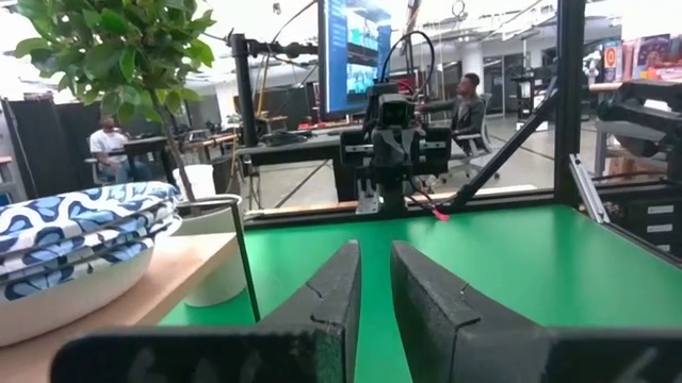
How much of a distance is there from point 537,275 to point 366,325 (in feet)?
0.850

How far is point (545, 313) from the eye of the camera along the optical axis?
40.5 centimetres

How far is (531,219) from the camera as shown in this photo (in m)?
0.689

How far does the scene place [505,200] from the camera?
775 millimetres

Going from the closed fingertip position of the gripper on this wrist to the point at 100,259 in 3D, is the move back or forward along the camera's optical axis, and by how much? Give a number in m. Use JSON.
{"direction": "forward", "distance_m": 0.074}

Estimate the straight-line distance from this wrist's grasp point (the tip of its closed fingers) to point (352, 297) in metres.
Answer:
0.039

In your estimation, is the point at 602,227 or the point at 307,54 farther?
the point at 307,54

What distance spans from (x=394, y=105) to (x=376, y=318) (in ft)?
1.107

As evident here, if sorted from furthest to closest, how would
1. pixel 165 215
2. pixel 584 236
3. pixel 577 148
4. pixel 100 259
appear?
1. pixel 577 148
2. pixel 584 236
3. pixel 165 215
4. pixel 100 259

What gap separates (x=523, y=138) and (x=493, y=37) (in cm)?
471.2

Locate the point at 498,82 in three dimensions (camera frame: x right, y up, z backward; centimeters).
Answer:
(215.8, 158.1, -480.4)

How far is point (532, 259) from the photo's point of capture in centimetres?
53.5

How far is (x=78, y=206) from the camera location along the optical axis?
297mm

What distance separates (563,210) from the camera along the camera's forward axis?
0.710 m

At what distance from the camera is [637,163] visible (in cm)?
306.9

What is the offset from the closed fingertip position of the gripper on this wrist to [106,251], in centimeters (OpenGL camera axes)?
(-14.1, -1.2, -7.8)

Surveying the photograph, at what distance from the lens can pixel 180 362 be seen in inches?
1.41

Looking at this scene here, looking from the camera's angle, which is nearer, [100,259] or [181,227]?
[100,259]

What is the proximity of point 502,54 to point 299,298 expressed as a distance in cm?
547.6

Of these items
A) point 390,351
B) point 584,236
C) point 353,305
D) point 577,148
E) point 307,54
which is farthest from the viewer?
point 307,54

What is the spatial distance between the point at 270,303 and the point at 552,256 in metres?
0.435

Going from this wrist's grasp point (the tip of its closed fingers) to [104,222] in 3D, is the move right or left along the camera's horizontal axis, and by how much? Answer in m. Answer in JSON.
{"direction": "left", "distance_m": 0.140}

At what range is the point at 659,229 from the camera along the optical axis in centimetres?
72.5

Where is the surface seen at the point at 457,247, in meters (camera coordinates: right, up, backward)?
(0.199, -0.092, -0.604)

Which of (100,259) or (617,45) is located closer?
(100,259)

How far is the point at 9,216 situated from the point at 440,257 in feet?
1.744

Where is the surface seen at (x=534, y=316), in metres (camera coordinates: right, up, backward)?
(0.224, -0.143, -0.404)
